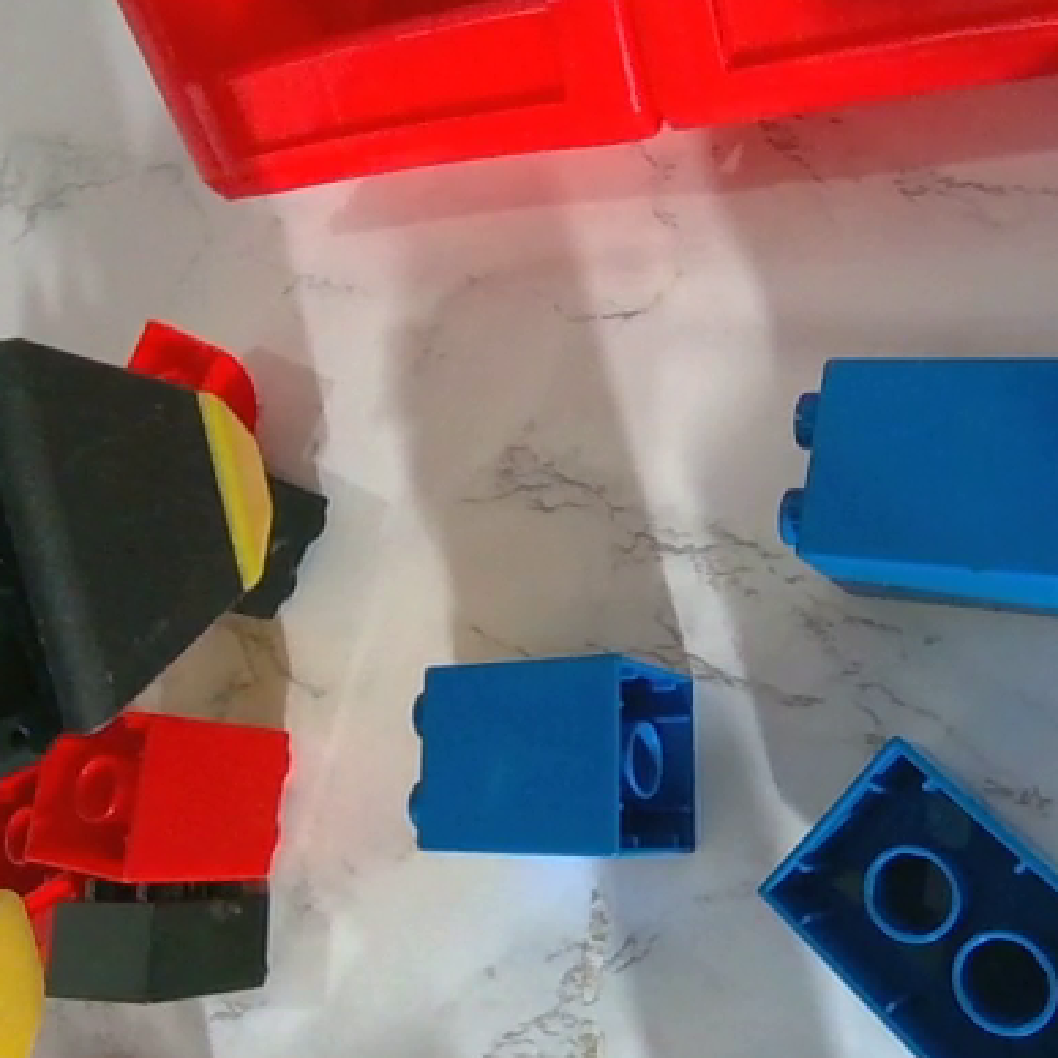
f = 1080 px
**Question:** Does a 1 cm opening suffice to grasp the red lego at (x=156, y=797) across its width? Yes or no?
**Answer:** No.

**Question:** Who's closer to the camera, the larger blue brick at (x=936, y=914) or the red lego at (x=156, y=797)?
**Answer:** The larger blue brick.

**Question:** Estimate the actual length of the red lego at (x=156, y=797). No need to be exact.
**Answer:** ~5 cm.

